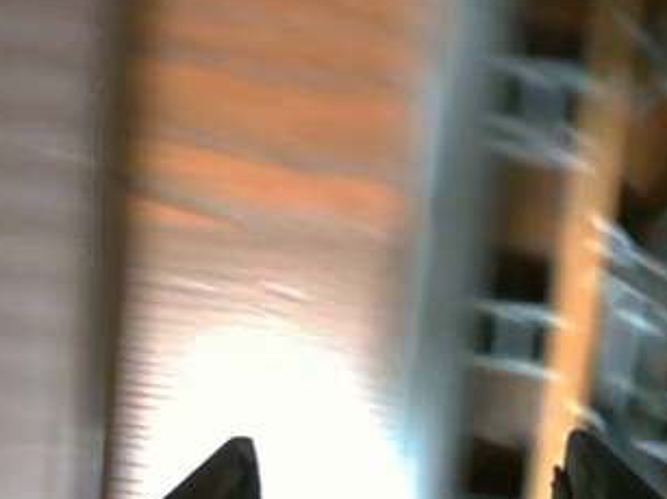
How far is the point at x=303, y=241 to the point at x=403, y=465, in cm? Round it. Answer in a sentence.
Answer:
The 3D distance between the point at x=303, y=241 and the point at x=403, y=465 comes to 8 cm.
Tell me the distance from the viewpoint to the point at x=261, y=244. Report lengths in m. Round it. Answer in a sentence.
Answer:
From the lens, the point at x=261, y=244 is about 0.22 m away.
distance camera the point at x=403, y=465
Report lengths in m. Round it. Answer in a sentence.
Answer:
The point at x=403, y=465 has a depth from the camera of 0.22 m.
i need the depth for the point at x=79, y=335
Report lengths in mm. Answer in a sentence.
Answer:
The distance between the lens and the point at x=79, y=335 is 237 mm.
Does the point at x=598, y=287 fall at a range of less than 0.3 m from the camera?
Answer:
yes
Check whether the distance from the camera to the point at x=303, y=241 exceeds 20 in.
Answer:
no
